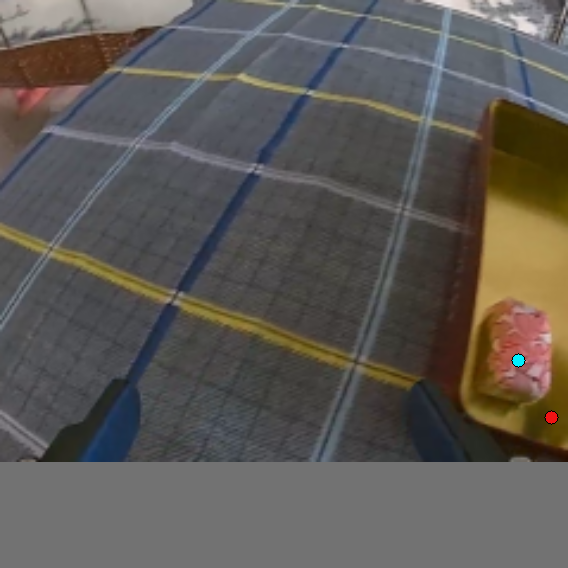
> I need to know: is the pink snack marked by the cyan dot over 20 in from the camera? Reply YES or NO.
NO
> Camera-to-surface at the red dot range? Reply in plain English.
The image puts the surface at the red dot at a depth of 6.5 in.
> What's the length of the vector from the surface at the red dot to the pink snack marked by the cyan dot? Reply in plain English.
Between the surface at the red dot and the pink snack marked by the cyan dot, the distance is 2.0 in.
